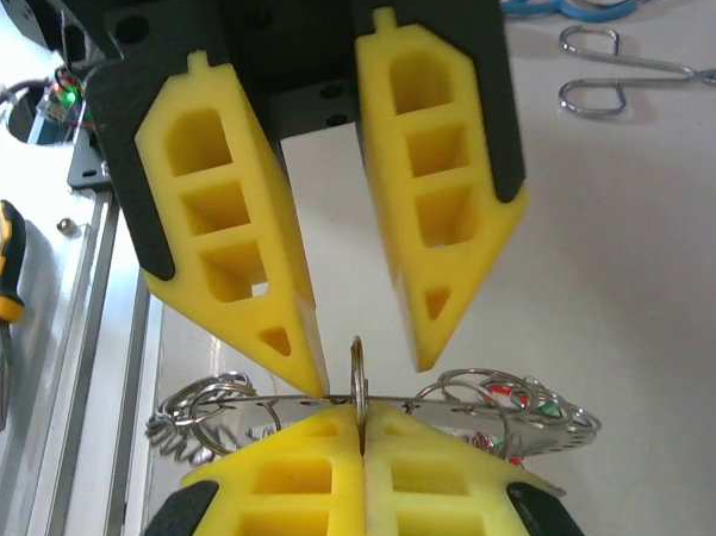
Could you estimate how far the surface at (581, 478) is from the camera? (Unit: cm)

22.4 cm

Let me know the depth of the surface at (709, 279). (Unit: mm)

269 mm

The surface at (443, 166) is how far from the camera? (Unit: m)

0.093 m

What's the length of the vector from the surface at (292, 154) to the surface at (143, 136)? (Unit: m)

0.262 m

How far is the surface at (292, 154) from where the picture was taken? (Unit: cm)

33.7 cm

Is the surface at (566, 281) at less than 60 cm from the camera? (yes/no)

Yes

